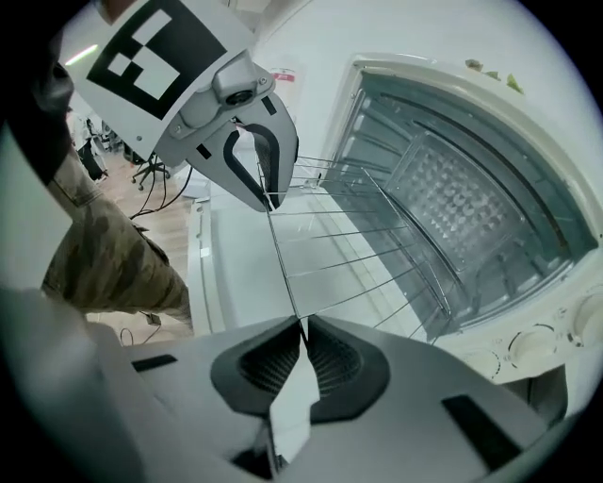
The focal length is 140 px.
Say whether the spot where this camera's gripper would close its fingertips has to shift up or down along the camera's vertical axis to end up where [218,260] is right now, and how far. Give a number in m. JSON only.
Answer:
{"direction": "up", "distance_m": 0.032}

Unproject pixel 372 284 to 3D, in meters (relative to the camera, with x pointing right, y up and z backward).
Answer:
(0.094, -0.054, -0.178)

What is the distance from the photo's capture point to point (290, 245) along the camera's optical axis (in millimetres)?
204

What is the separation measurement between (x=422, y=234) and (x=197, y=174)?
5.457ft

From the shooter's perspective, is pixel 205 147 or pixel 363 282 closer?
pixel 205 147

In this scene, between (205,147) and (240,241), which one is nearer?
(205,147)

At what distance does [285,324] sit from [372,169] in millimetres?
343

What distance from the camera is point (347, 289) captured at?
17.9 centimetres

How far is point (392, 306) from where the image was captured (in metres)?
0.159

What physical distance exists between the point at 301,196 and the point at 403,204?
0.939ft

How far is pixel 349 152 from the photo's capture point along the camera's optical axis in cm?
22.9

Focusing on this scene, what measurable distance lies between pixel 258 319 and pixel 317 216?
0.611 ft

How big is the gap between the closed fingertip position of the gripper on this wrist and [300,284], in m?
0.066

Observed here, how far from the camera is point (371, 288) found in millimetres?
176

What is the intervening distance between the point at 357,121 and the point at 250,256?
0.270 m

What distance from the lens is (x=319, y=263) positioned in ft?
0.640

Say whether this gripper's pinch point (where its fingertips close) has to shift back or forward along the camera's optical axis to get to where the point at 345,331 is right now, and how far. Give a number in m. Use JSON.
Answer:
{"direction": "back", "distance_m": 0.035}

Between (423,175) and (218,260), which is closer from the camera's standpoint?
(218,260)

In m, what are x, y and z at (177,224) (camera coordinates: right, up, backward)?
(-1.141, 0.176, -1.037)

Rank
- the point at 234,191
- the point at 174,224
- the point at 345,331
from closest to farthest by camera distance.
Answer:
the point at 345,331
the point at 234,191
the point at 174,224

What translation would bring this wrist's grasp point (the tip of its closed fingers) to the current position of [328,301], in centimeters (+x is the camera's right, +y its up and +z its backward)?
(3.8, -1.7, -5.9)

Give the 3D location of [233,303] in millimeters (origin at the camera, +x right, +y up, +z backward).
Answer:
(-77, -65, -140)

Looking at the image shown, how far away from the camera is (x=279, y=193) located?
0.491 ft

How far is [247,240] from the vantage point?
195mm

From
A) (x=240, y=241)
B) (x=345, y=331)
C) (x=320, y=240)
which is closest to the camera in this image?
(x=345, y=331)

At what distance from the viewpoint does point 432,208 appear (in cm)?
27.2

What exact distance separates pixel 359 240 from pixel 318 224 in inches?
2.85
